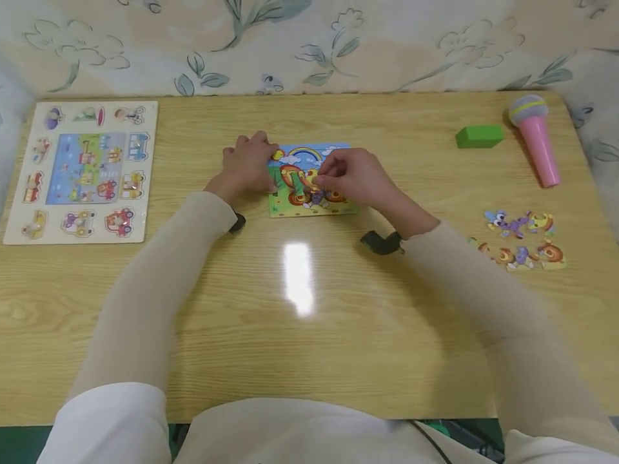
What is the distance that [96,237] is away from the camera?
0.441 meters

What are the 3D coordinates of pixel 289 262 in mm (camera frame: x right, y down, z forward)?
(-152, 249, 2255)

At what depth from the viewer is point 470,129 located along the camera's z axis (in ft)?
1.830

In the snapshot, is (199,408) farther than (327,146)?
No

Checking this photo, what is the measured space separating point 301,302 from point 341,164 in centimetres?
176.5

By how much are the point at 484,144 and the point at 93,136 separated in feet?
2.244

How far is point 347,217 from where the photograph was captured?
1.677 ft

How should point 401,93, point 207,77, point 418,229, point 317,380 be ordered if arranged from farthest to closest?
point 401,93 > point 207,77 > point 317,380 > point 418,229

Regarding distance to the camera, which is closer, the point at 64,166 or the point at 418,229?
the point at 418,229

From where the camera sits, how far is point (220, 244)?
470mm

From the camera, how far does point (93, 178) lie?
467mm

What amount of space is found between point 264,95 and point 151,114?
21.2 centimetres

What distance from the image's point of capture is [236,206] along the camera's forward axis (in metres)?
0.481

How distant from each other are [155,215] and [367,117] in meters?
0.428

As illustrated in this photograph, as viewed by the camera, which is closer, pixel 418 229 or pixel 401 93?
pixel 418 229

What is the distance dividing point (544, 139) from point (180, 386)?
0.731 m

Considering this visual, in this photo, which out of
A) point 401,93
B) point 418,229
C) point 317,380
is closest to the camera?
point 418,229

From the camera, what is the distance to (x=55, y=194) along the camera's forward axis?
17.78 inches

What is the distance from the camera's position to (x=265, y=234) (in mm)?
489

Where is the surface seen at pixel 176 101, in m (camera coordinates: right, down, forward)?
(-0.246, -0.272, 0.537)

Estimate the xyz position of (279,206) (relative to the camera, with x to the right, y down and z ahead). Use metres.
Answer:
(-0.050, -0.047, 0.501)

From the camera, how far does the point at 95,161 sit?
0.477 m

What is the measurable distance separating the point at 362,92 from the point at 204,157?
32.8 cm
